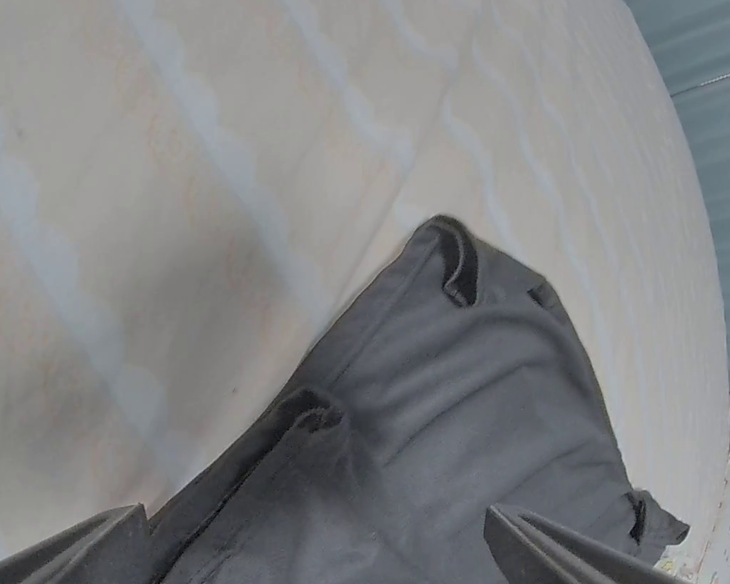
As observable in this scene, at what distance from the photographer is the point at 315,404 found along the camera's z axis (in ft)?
0.448

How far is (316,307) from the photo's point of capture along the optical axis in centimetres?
15.2

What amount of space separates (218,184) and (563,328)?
227 millimetres

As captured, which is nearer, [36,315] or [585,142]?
[36,315]

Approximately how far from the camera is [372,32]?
0.196 m

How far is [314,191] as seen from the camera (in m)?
0.159

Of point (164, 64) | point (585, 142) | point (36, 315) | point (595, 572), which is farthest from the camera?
point (585, 142)

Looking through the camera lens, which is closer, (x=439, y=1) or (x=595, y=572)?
(x=595, y=572)

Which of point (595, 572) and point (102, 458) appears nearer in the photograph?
point (595, 572)

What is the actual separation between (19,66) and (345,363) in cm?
17.4

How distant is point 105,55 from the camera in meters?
0.111

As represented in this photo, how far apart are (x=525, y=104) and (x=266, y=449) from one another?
1.033ft

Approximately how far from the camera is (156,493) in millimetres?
106

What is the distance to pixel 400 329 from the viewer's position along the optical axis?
166 millimetres

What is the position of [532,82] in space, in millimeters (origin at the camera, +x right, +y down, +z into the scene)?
(151, -186, 300)

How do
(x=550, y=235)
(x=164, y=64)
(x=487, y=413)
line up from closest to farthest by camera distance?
(x=164, y=64)
(x=487, y=413)
(x=550, y=235)

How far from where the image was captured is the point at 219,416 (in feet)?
0.405

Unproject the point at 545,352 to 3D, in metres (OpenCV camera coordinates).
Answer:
(0.115, 0.036, 0.226)

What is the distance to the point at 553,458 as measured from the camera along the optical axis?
230mm

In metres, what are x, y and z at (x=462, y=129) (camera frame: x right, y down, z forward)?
(0.063, -0.103, 0.228)

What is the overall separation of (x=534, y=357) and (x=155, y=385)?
0.674ft

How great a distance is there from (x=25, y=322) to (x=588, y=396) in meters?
0.344

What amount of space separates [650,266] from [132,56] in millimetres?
550
